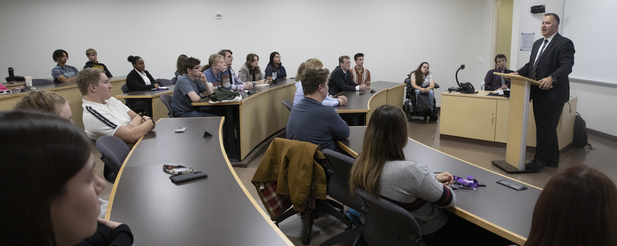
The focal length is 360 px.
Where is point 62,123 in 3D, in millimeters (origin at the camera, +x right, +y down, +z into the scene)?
(-371, 1, 550)

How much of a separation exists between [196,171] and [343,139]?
3.79 ft

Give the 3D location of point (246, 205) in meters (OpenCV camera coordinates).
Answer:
(-0.26, 0.35, 1.54)

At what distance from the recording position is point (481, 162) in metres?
4.27

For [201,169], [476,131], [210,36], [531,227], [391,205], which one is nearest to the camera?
[531,227]

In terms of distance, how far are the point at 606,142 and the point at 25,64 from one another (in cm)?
1084

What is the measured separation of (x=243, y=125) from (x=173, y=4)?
489cm

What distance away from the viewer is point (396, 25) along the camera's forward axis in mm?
8000

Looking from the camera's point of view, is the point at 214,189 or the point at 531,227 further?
the point at 214,189

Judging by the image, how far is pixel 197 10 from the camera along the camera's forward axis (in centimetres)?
789

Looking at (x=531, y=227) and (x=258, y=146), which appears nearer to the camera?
(x=531, y=227)

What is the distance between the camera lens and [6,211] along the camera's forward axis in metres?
0.48

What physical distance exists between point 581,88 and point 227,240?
6.25 meters

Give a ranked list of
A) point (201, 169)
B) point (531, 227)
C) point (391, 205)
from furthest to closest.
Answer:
point (201, 169) → point (391, 205) → point (531, 227)

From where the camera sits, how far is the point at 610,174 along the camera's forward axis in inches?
146

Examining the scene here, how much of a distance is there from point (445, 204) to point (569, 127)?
13.0 ft

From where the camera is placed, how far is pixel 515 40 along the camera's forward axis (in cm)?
592

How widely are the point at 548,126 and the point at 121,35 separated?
8026 mm

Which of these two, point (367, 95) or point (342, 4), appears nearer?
point (367, 95)

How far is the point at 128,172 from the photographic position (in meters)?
1.97

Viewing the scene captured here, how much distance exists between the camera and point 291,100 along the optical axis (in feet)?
21.5

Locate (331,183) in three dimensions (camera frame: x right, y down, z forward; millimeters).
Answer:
(148, 395, 2389)

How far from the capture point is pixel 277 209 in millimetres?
2473
